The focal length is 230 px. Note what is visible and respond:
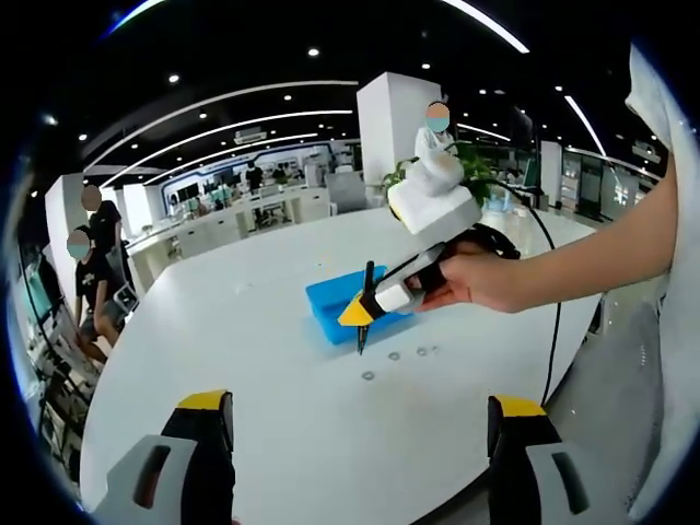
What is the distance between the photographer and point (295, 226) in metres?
1.064

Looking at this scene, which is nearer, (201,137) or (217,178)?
(201,137)

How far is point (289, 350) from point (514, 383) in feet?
1.122

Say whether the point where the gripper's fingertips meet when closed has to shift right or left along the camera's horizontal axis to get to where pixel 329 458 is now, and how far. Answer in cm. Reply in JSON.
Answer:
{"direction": "left", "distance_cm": 3.9}

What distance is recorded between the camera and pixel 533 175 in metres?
1.395

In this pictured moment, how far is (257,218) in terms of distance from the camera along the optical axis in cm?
397.6

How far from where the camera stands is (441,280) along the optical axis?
0.726 feet

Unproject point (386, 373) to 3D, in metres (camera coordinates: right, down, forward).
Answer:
(0.032, 0.122, 0.297)

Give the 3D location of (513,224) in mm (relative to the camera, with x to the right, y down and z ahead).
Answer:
(452, -178, 573)

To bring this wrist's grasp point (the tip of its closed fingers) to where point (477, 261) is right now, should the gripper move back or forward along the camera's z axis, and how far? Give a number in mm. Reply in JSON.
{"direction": "forward", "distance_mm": 71}

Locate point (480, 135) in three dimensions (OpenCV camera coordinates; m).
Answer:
(2.847, -3.610, 4.210)

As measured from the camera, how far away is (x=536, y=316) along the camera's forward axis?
0.349 m

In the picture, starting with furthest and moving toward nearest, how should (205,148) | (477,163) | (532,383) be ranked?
(205,148)
(477,163)
(532,383)

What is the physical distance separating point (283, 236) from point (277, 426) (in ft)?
2.708

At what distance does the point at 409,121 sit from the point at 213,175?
4.105 meters

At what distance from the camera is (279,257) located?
0.721 metres

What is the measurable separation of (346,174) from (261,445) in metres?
2.668

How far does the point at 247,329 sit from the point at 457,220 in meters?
0.403

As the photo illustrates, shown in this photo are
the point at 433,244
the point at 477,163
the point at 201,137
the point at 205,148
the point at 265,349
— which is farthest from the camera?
the point at 205,148

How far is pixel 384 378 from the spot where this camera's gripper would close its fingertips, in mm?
188

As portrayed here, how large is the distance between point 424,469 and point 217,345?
1.298 feet

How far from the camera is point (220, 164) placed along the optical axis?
4.078 metres

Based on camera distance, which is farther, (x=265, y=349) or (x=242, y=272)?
(x=242, y=272)

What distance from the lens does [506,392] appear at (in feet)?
0.770

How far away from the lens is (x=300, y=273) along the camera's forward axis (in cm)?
59.5

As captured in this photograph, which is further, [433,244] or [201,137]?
[201,137]

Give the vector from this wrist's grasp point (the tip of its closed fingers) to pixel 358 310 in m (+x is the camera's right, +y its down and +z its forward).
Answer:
(-0.009, -0.031, 0.123)
